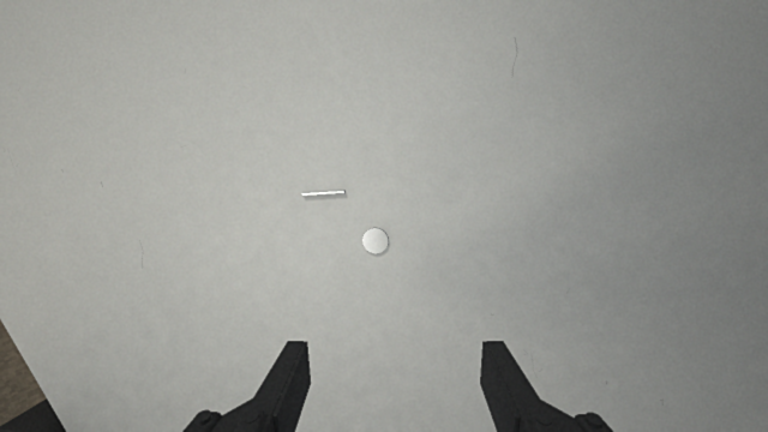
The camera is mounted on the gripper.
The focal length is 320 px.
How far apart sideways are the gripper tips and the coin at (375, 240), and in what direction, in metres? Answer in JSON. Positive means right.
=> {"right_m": -0.015}
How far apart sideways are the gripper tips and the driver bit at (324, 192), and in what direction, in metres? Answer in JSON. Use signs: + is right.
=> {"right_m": -0.054}
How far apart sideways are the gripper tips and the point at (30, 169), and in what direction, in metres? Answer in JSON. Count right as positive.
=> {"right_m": -0.329}
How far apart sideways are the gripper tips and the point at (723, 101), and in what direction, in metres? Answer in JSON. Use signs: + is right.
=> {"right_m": 0.210}
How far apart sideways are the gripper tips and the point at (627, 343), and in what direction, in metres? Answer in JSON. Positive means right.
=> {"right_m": 0.172}
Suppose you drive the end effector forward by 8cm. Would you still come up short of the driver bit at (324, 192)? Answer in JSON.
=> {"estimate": true}
